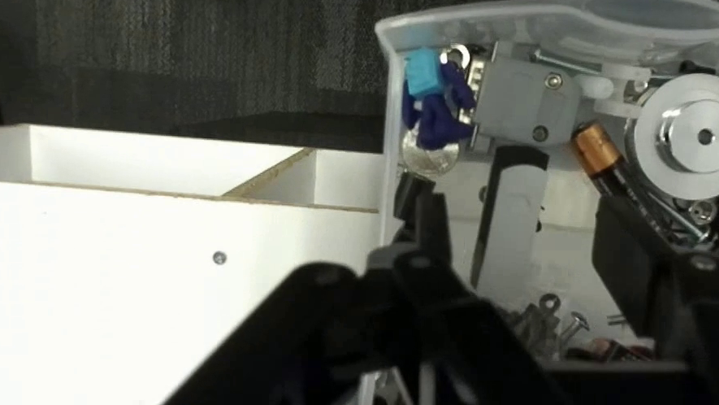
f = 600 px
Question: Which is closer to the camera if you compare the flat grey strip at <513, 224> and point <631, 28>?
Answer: Point <631, 28>

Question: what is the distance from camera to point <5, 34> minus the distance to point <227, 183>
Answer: 51.2 cm

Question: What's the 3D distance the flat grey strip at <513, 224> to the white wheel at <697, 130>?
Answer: 7.1 cm

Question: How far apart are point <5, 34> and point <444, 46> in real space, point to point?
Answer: 120.6 cm

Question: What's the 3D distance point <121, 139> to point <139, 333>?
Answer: 34.8 cm

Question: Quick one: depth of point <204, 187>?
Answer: 65.3 cm

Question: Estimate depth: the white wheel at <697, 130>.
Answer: 19.4 cm

